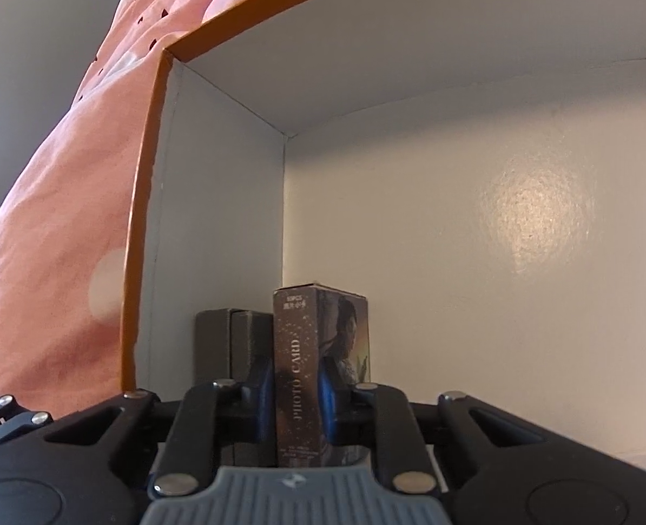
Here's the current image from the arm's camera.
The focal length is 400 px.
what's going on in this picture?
a black gripper is reaching toward a small photo card box standing next to a dark grey case inside a white compartment with an orange-brown edge, with pink fabric off to the left.
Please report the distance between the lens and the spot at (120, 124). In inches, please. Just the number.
10.0
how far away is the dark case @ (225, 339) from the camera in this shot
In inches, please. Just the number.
6.8
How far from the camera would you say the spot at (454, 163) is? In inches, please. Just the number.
8.3
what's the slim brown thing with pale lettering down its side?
a photo card box
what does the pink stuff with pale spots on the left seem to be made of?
fabric
